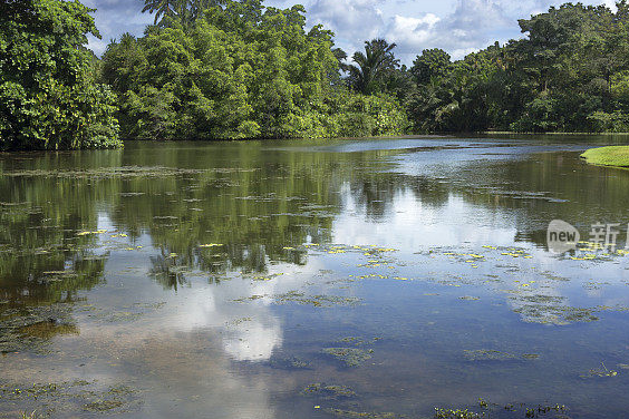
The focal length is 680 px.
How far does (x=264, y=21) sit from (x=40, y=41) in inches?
1372

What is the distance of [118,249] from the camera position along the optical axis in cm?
955

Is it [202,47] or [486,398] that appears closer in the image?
[486,398]

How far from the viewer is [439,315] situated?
20.2 feet

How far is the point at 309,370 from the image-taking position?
4895 mm

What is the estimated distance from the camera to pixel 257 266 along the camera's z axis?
831 centimetres

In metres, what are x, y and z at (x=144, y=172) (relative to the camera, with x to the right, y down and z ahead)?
(-5.50, -1.20, 22.58)

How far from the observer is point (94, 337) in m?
5.73

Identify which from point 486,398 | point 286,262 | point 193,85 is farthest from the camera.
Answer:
point 193,85

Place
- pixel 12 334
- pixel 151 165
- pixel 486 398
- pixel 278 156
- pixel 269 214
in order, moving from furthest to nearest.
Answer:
pixel 278 156 > pixel 151 165 > pixel 269 214 > pixel 12 334 > pixel 486 398

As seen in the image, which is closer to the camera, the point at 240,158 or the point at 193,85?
the point at 240,158

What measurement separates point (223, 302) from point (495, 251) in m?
4.10

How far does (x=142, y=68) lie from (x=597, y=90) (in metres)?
45.1

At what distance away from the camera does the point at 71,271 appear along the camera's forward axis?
8197mm

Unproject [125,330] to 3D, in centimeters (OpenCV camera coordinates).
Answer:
(-161, 103, 589)

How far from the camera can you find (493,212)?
12.8 metres

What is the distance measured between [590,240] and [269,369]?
657 cm

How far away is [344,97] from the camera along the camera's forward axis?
70638 millimetres

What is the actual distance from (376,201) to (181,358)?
10012 millimetres

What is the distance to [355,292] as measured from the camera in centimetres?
703

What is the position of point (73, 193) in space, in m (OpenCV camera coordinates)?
(-5.68, -0.37, 16.47)

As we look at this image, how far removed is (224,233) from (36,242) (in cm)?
268

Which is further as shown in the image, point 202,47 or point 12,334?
point 202,47
